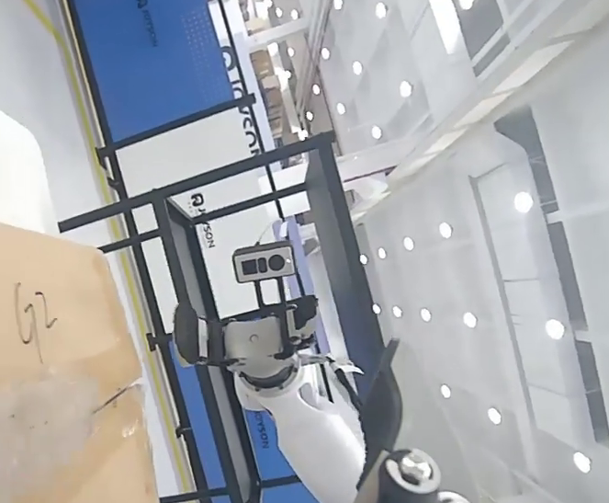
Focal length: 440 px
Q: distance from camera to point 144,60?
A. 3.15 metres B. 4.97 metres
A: A. 3.15 metres
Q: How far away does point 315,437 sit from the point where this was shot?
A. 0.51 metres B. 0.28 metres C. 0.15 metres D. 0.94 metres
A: A. 0.51 metres
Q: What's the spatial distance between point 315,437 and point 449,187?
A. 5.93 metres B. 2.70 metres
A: A. 5.93 metres
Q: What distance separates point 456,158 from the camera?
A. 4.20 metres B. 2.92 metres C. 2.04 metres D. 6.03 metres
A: D. 6.03 metres
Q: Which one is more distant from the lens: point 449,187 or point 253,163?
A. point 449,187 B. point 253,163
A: A. point 449,187
